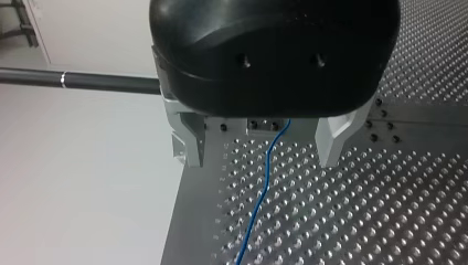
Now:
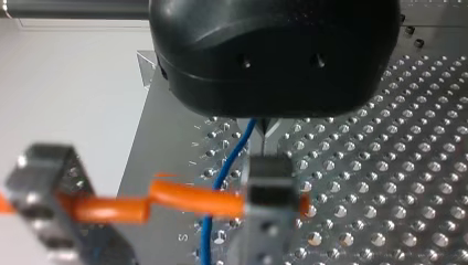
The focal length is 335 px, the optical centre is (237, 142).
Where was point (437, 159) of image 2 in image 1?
[398, 242]
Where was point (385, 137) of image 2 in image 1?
[361, 221]
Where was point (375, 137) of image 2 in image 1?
[353, 221]
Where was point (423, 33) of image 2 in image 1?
[399, 129]
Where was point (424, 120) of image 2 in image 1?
[392, 208]
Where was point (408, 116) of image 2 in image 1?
[381, 204]
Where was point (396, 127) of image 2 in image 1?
[370, 213]
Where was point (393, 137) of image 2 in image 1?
[367, 222]
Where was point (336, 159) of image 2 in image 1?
[322, 238]
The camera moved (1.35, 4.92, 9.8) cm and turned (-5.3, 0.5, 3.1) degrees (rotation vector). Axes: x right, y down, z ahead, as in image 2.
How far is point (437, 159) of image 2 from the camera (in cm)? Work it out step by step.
Match in image 1: (398, 242)
Lens distortion: small
Without the rotation = (398, 242) rotated by (5.3, -0.5, -3.1) degrees = (395, 200)
Parallax in x = 395 - 437 = -42 px
Pixels from centre = 395 - 237 = 158 px
Depth = (focal length * move right - pixels from centre * move ahead) / parallax = (335 * 1.35 - 158 * 9.8) / (-42) = (452.25 - 1548.4) / (-42) = -1096.15 / (-42) = 26.1 cm
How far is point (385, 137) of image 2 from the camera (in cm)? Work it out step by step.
Match in image 1: (361, 221)
Lens distortion: small
Without the rotation = (361, 221) rotated by (5.3, -0.5, -3.1) degrees = (359, 182)
Parallax in y = 182 - 137 = 45 px
Pixels from centre = 182 - 142 = 40 px
Depth = (focal length * move down - pixels from centre * move ahead) / parallax = (335 * 4.92 - 40 * 9.8) / 45 = (1648.2 - 392) / 45 = 1256.2 / 45 = 27.9 cm
